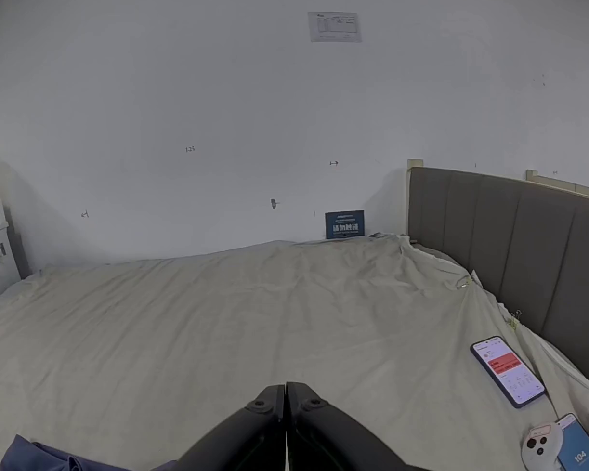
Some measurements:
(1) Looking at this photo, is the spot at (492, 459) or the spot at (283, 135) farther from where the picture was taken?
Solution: The spot at (283, 135).
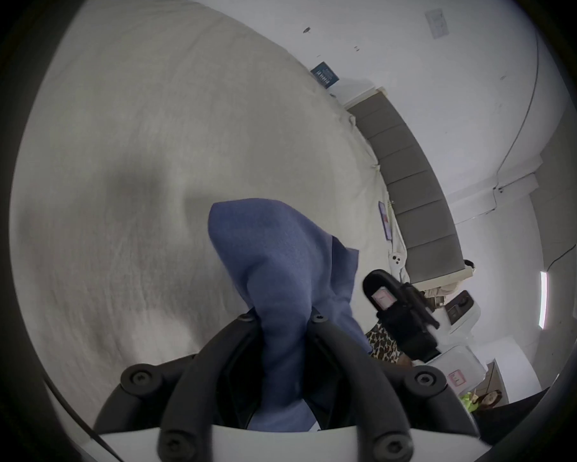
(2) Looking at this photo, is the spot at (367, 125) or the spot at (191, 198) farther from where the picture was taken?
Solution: The spot at (367, 125).
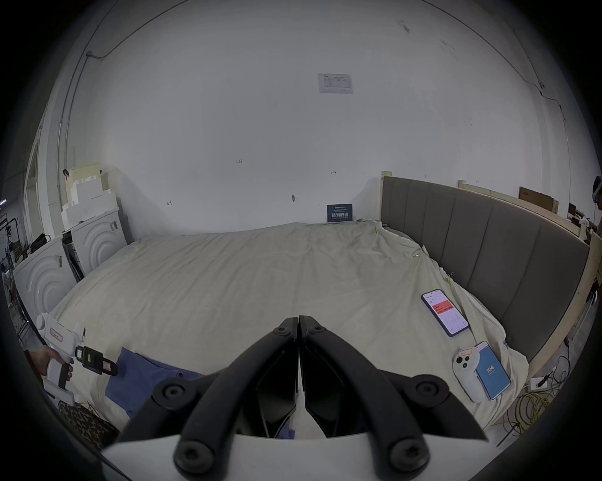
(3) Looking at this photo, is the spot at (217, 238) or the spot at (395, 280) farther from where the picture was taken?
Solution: The spot at (217, 238).
